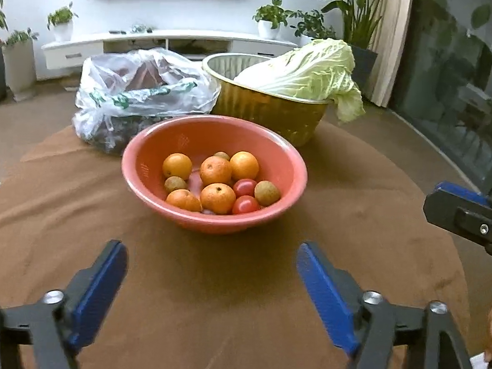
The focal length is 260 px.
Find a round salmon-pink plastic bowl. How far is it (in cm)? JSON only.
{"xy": [198, 137], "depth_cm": 38.4}
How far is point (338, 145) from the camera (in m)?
0.491
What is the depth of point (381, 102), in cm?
236.6
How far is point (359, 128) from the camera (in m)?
1.903
